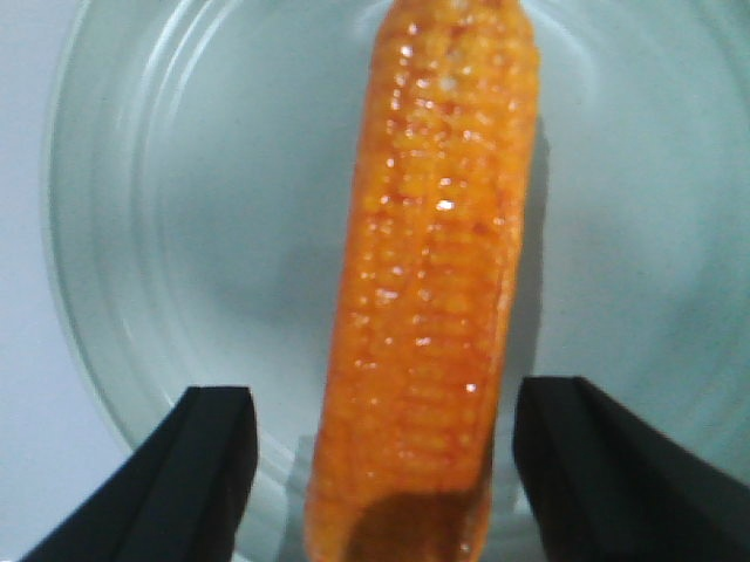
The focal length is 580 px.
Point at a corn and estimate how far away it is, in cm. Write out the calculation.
Position in the image: (400, 488)
Edge pixels: (343, 272), (513, 292)
Span in pixels = sqrt((513 - 343)**2 + (292 - 272)**2) = 171 px
True span ~ 3.5 cm
Distance = focal length * true span / span in pixels = 580 * 3.5 / 171 = 11.9 cm
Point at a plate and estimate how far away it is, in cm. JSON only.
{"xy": [204, 134], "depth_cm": 16.2}
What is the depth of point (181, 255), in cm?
16.9
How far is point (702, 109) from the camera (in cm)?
13.0
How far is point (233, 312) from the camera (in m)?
0.17
